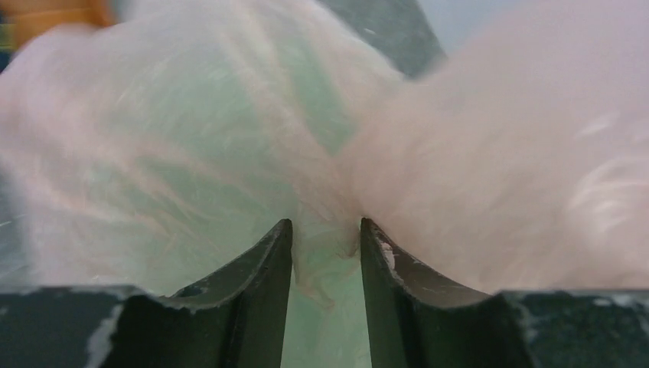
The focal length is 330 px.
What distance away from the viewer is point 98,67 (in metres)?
0.199

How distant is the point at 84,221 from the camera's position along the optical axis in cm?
18.9

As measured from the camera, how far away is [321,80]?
0.665ft

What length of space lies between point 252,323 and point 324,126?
0.148 m

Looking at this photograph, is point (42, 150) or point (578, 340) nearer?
point (578, 340)

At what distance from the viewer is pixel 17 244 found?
32.4 centimetres

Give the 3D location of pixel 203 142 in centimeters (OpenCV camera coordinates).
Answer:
(-7.4, -2.5, 19.4)

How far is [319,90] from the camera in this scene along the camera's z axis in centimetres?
20.2

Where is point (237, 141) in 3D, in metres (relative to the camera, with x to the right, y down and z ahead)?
(-0.054, -0.026, 0.195)

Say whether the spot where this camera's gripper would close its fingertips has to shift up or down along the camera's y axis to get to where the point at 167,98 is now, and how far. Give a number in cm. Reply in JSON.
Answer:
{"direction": "up", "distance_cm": 7.0}

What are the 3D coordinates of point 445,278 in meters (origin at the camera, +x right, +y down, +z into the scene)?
(0.029, 0.023, 0.082)

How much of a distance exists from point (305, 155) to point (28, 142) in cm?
16.1

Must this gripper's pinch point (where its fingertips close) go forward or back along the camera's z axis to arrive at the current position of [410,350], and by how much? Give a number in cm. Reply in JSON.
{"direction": "back", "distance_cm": 9.0}

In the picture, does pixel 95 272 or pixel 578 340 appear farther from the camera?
pixel 95 272

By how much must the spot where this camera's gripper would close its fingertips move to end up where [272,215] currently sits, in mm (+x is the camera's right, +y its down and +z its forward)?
(-32, -1, 46)

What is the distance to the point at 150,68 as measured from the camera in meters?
0.198

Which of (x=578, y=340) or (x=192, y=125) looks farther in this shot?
(x=192, y=125)

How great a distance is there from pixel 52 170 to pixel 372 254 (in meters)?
0.196

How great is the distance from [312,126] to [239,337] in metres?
0.154

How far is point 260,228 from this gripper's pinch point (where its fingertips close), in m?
0.061

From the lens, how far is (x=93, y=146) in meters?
0.192

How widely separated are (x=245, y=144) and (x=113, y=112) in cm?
8.1

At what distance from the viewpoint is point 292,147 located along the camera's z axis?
197 millimetres

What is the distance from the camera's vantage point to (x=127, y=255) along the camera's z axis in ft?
0.626

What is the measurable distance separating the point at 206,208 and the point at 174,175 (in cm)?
2.6
